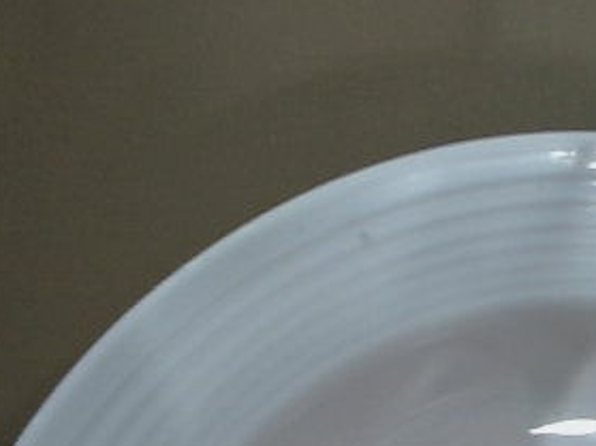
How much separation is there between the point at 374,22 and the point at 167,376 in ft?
0.27

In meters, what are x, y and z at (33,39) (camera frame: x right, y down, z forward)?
(-0.051, -0.036, 0.200)

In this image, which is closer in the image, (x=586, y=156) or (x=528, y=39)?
(x=586, y=156)

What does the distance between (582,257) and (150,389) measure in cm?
7.6

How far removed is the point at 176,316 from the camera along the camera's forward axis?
0.17 meters

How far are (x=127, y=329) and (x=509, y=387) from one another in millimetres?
69

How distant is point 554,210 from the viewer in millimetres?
165

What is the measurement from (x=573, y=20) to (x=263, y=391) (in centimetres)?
9.8

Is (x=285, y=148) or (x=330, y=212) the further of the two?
(x=285, y=148)

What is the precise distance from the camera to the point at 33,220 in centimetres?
20.0

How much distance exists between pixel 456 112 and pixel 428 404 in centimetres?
5.9

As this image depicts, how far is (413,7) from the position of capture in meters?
0.20

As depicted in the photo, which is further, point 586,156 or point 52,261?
point 52,261

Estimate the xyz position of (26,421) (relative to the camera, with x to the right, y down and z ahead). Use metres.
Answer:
(-0.052, 0.038, 0.200)

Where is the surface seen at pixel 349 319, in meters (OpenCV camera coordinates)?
(0.009, 0.016, 0.168)

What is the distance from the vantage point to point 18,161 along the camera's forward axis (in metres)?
0.20

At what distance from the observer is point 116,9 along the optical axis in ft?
0.65

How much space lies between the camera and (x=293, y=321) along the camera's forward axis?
6.58 inches

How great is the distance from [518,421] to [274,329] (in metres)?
0.05

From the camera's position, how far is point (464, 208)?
16.5 centimetres

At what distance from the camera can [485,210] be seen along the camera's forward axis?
165mm
